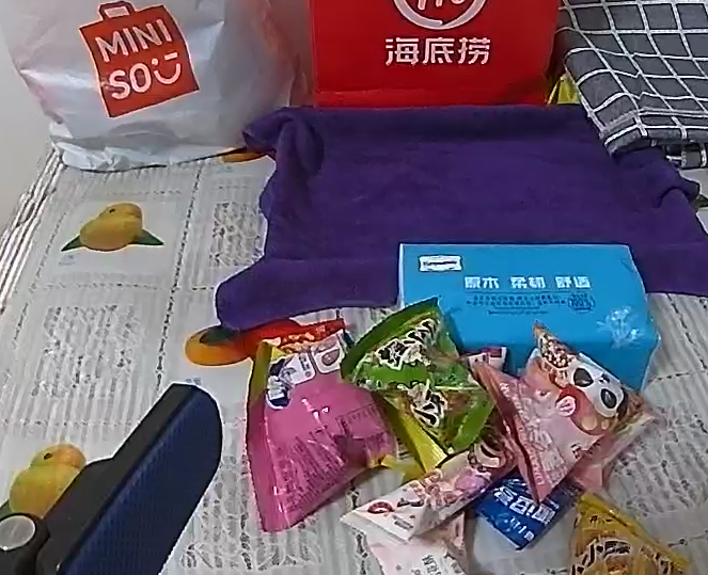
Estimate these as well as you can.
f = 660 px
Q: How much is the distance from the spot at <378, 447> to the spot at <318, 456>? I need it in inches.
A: 1.3 in
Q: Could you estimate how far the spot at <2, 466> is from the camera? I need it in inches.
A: 14.7 in
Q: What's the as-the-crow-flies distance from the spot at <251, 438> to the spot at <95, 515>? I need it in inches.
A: 11.0 in
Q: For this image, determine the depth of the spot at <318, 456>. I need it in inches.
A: 13.3 in
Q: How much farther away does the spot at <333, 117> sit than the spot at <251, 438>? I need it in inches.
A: 9.3 in
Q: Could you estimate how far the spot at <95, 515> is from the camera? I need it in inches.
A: 3.2 in
